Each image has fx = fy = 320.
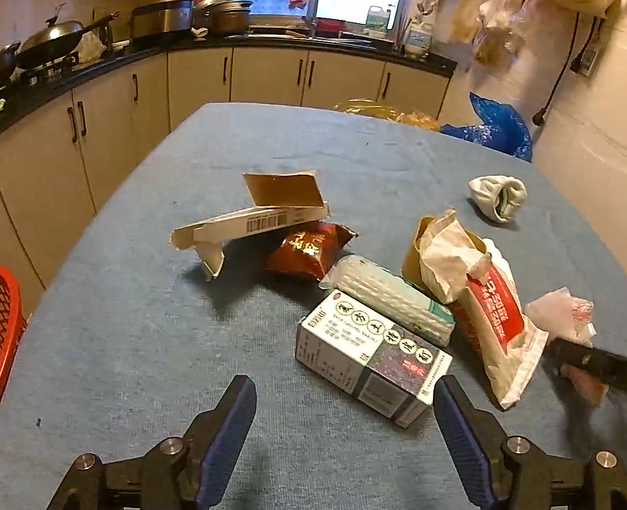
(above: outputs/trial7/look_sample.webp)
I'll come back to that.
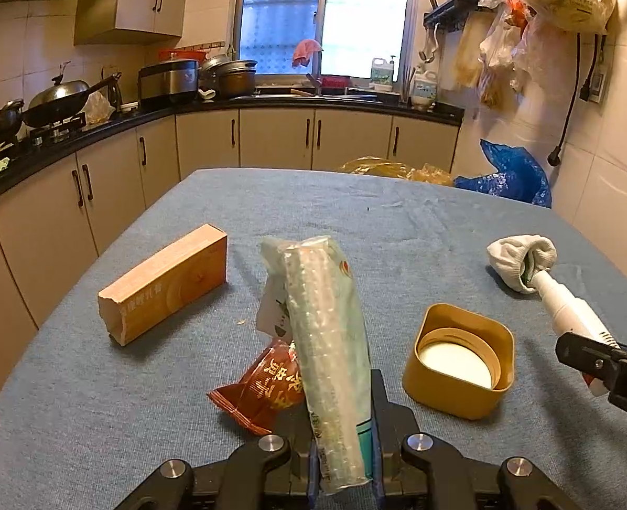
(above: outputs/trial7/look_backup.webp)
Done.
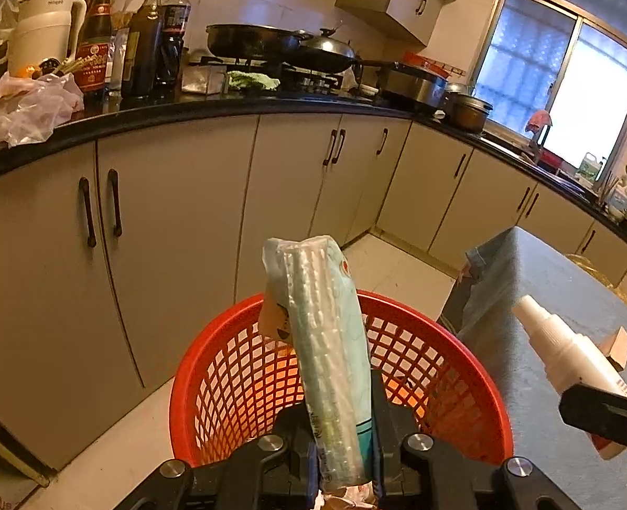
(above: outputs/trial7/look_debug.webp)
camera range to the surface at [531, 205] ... 135 centimeters
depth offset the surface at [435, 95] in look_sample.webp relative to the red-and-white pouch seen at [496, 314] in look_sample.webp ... 125 centimeters
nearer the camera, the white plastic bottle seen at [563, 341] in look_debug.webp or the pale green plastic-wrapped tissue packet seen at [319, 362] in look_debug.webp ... the pale green plastic-wrapped tissue packet
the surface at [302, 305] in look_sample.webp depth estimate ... 21 centimeters
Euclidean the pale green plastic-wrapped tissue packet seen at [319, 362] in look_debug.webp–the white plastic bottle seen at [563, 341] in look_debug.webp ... 12 centimeters
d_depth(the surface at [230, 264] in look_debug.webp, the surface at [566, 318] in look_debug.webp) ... 59 centimeters
